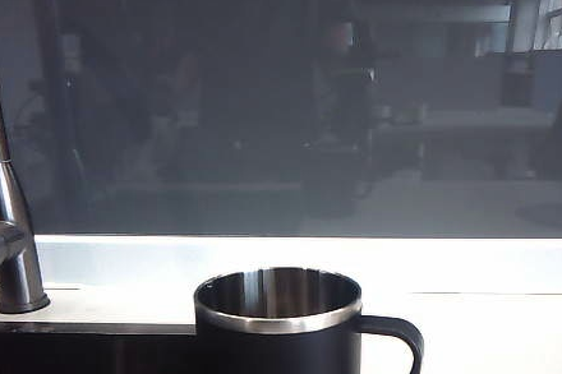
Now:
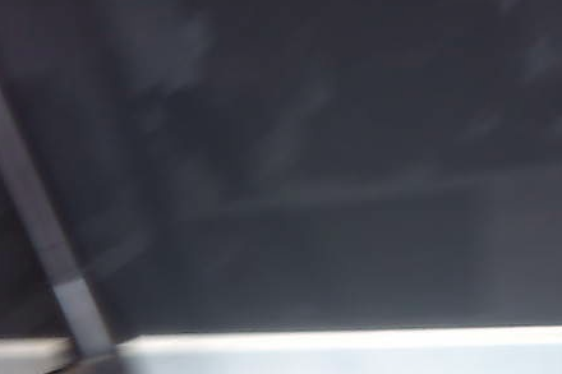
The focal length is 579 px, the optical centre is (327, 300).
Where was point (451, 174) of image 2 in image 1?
[268, 138]
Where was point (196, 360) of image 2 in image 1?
[76, 251]
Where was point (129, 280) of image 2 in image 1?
[32, 185]
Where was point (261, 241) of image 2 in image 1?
[138, 168]
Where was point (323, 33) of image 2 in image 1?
[196, 38]
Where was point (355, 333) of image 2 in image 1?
[198, 241]
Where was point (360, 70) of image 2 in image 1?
[217, 65]
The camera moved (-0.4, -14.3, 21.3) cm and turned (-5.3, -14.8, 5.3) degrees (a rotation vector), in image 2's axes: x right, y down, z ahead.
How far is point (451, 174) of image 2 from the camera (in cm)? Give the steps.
Same point in image 1: (268, 138)
Lens distortion: small
With the camera's turn undone = (268, 138) rotated by (5.3, 14.8, -5.3) degrees = (401, 77)
Disparity in y = 77 - 174 = -97 px
Pixels from centre = 77 - 300 = -223 px
Depth = (focal length * move down - pixels from centre * move ahead) / disparity = (579 * (-14.3) - (-223) * 21.3) / (-97) = (-8279.7 - (-4749.9)) / (-97) = -3529.8 / (-97) = 36.4 cm
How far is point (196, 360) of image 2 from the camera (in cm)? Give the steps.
Same point in image 1: (76, 251)
Lens distortion: small
With the camera's turn undone = (76, 251) rotated by (5.3, 14.8, -5.3) degrees = (232, 217)
Disparity in y = 217 - 360 = -143 px
Pixels from centre = 217 - 300 = -83 px
Depth = (focal length * move down - pixels from centre * move ahead) / disparity = (579 * (-14.3) - (-83) * 21.3) / (-143) = (-8279.7 - (-1767.9)) / (-143) = -6511.8 / (-143) = 45.5 cm
